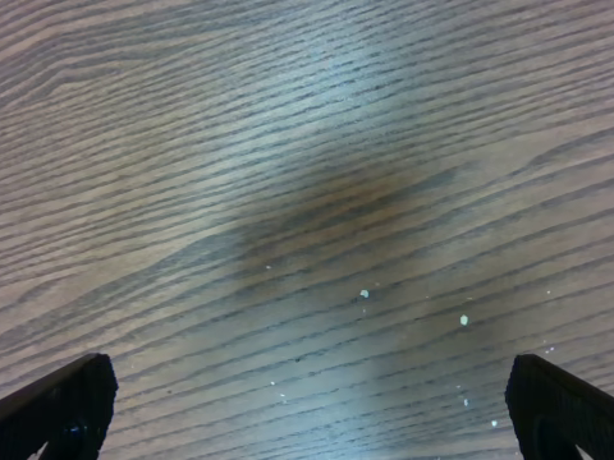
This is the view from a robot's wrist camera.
Question: Find which of point (509, 194) and point (209, 386) lies farther from the camera. Tell me briefly.
Answer: For point (509, 194) versus point (209, 386), the deeper object is point (209, 386).

Question: What's the distance to point (393, 248) from the camera position? Tell me briefly.
Answer: In this image, the depth of point (393, 248) is roughly 7.1 inches.

Question: Depth of point (17, 148) from the viewer? Tell me briefly.
Answer: Looking through the camera, point (17, 148) is about 7.3 inches away.

Question: please estimate depth for point (204, 406)
Tell me briefly.
Answer: From the viewpoint of this photo, point (204, 406) is 7.9 inches away.

Question: For this image, determine the depth of point (600, 275). Tell me briefly.
Answer: From the viewpoint of this photo, point (600, 275) is 6.9 inches away.

